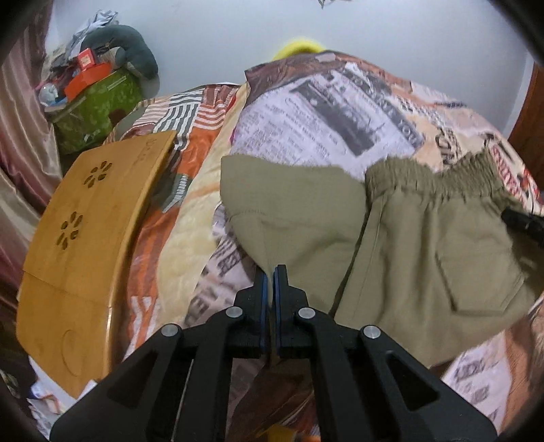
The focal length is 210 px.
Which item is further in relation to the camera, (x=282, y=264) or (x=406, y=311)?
(x=282, y=264)

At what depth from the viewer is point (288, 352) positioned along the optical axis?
0.214ft

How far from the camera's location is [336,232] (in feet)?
0.49

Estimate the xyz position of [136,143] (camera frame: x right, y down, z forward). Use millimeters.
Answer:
(-291, -159, 354)

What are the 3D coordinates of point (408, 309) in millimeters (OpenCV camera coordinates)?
(79, 53, 94)

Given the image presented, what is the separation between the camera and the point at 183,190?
376 millimetres

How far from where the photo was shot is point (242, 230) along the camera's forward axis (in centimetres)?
13.4

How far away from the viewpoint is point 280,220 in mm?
143

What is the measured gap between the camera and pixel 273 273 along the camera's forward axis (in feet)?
0.38

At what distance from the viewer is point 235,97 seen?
0.43m

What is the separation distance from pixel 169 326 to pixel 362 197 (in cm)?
17.7

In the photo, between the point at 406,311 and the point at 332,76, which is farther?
the point at 332,76

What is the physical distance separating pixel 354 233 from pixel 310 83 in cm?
29.6

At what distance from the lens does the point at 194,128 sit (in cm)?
47.5

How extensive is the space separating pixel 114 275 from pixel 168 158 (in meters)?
0.24

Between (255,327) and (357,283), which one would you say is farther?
(357,283)

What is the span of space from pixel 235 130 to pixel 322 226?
0.23m
